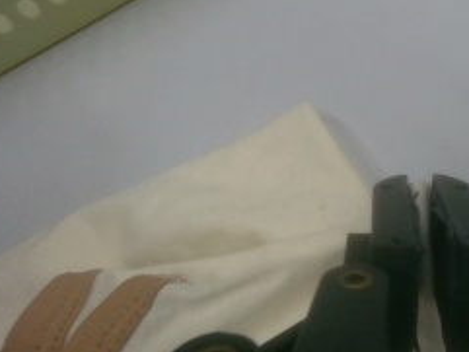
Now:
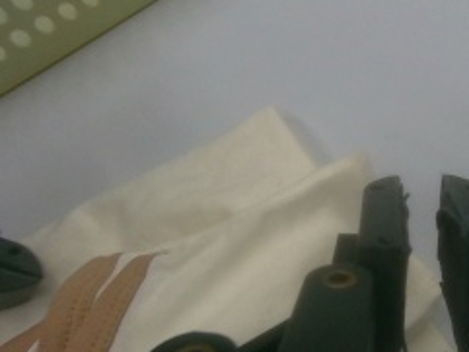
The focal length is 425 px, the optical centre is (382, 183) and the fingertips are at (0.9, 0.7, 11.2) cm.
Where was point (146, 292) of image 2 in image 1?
[152, 329]
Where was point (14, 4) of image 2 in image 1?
out of view
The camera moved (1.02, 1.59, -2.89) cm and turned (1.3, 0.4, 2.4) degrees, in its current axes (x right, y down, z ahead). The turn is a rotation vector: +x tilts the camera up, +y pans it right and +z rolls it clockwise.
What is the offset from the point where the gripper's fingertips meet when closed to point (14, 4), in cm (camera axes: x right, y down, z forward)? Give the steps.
Same point in image 1: out of view, so can't triangulate
Depth ≈ 23.5 cm
Right of the camera ≈ -20.6 cm
Down from the camera ≈ -10.0 cm
From the fingertips = (right, down, depth) − fingertips = (-20.6, -10.0, 23.5) − (0.9, 0.7, 11.2) = (-21.5, -10.7, 12.3) cm
Between the fingers? no
